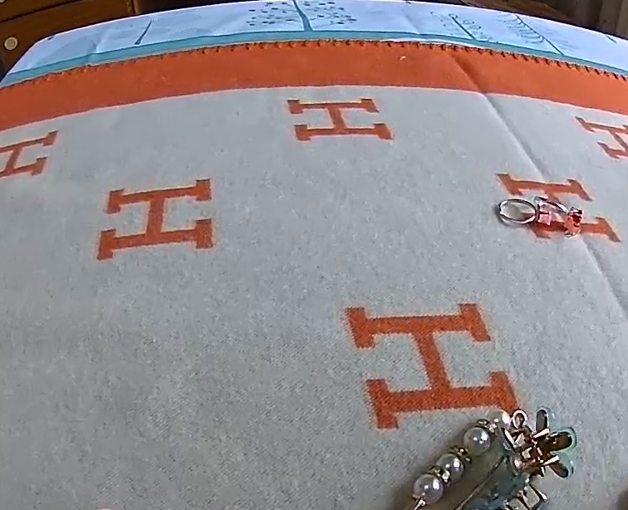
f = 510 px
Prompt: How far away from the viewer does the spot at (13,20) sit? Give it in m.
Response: Around 0.914 m

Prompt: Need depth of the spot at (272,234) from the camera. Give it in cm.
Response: Around 19.3 cm

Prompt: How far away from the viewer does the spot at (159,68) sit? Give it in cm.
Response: Around 31.4 cm

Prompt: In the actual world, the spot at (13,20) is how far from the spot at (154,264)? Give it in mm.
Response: Around 1095 mm

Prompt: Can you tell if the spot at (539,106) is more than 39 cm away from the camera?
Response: No

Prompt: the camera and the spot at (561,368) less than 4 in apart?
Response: No

